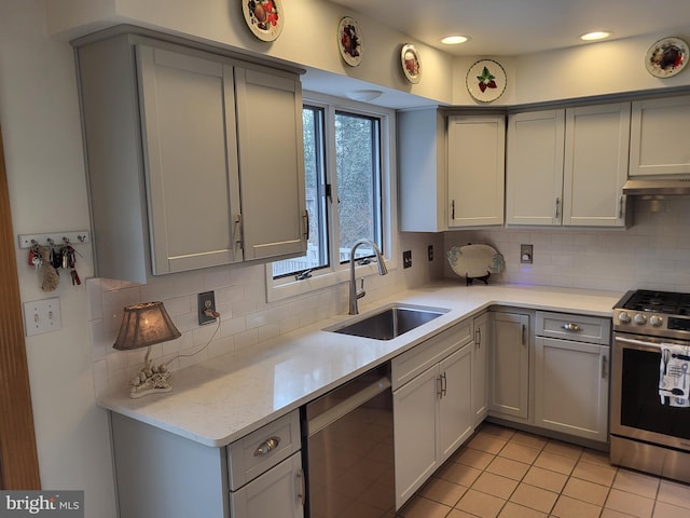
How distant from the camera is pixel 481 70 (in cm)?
327

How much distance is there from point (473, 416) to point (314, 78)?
2.17 meters

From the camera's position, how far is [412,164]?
3426mm

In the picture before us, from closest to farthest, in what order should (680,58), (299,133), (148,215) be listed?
(148,215), (299,133), (680,58)

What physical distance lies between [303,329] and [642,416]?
190 centimetres

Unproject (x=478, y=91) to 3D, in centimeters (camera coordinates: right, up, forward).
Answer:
(83, 105, 328)

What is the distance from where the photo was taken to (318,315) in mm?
2854

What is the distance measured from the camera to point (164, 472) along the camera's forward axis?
175 cm

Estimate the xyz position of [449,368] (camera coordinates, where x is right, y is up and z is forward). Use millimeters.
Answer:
(567, -596, 2854)

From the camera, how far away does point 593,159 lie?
3168 millimetres

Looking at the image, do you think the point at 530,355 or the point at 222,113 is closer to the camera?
the point at 222,113

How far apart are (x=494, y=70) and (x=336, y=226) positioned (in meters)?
1.42

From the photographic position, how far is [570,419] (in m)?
3.13

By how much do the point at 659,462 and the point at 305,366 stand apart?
2079 millimetres

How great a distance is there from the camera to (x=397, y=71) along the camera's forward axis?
2707mm

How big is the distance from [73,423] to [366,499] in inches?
46.5

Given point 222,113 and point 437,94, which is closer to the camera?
point 222,113

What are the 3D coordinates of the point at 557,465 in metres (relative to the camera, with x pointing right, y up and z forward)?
(1.21, -1.17, 2.97)

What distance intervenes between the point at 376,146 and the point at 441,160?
43cm

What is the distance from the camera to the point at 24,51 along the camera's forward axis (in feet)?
5.34

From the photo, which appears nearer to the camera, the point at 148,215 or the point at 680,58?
the point at 148,215

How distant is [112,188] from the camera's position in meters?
1.73

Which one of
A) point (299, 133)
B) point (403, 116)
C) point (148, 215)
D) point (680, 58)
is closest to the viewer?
point (148, 215)
